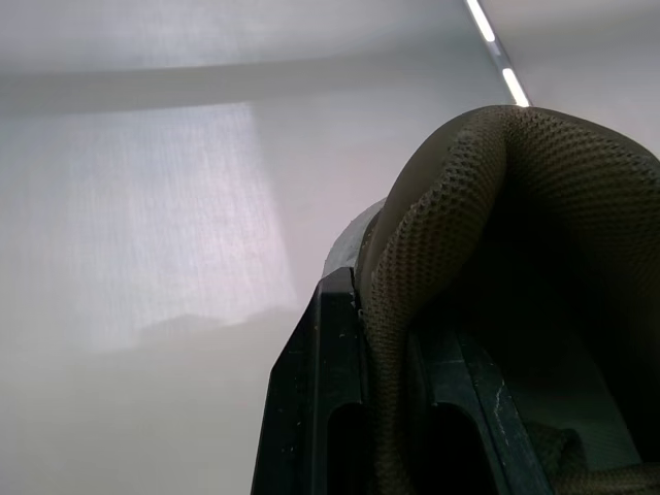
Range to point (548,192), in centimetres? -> I'd say 7.3 centimetres.
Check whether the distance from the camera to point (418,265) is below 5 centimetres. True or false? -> false
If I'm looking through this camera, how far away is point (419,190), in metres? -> It's about 0.063 metres away.
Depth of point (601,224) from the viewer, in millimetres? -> Somewhere near 70 millimetres.
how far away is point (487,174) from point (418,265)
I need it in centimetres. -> I get 1.8 centimetres.
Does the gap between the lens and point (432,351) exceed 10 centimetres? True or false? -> false
